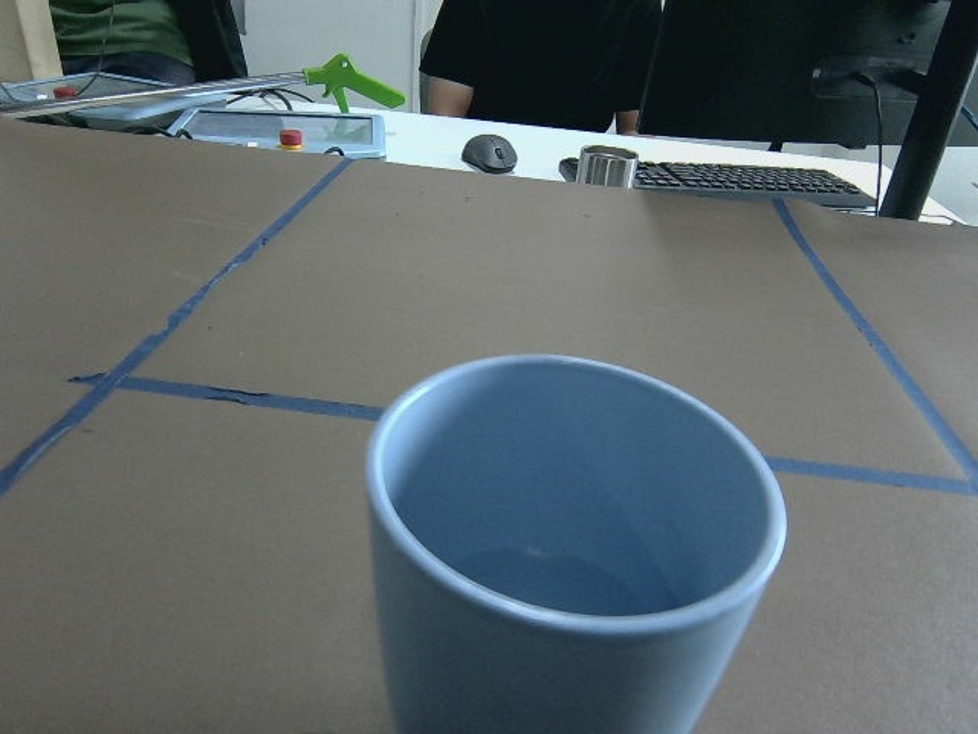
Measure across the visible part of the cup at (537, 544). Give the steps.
True size ~ 7.1 cm
Endpoints: (372, 544), (784, 544)
Size in pixels = 784 - 372 = 412 px
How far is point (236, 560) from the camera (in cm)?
24.1
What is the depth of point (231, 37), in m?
1.64
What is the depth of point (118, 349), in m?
0.35
